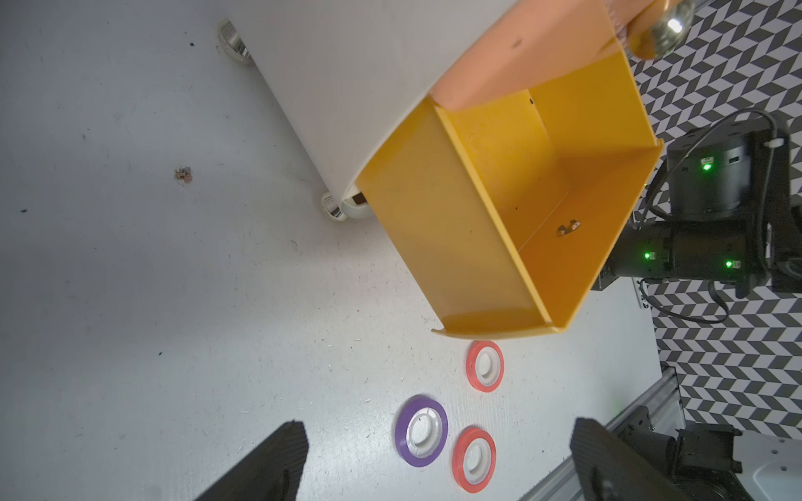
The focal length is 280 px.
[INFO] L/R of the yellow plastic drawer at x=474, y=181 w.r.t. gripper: right
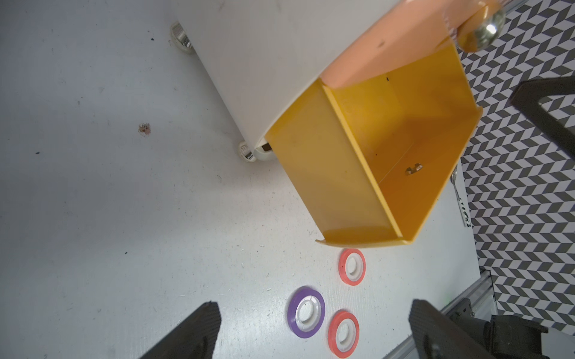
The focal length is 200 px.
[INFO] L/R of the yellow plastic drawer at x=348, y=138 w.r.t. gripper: right
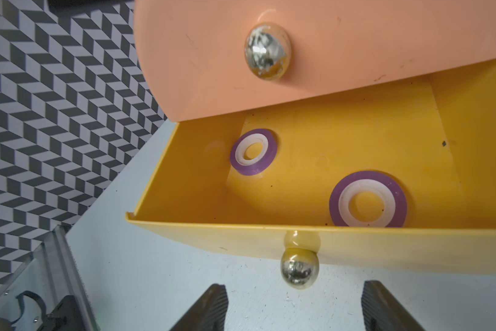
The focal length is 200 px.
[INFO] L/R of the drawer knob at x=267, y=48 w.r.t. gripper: left
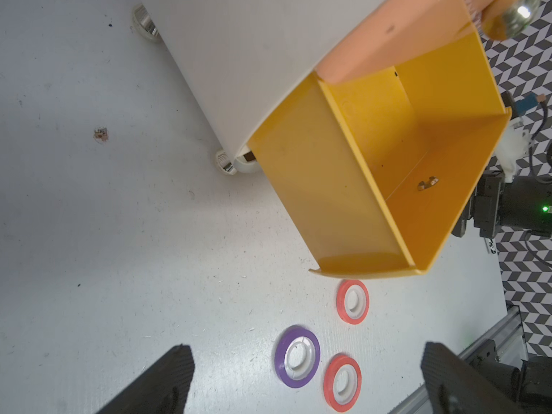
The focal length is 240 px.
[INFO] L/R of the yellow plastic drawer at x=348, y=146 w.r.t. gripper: right
